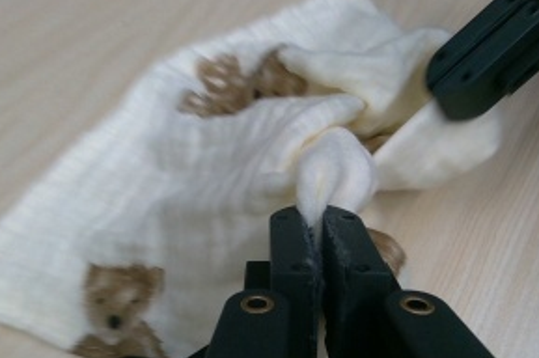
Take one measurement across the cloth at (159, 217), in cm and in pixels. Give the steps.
True size ≈ 20.5 cm
Edges: (1, 322), (442, 31)
Size in pixels = √((442 − 1)² + (322 − 31)²) = 528 px
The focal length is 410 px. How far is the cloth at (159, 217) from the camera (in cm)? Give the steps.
Distance = focal length × true size / size in pixels = 410 × 20.5 / 528 = 15.9 cm
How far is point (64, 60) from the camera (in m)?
0.232
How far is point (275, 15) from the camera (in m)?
0.259
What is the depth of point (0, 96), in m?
0.216
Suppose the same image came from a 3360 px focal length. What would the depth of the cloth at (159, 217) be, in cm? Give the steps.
Distance = focal length × true size / size in pixels = 3360 × 20.5 / 528 = 130.5 cm
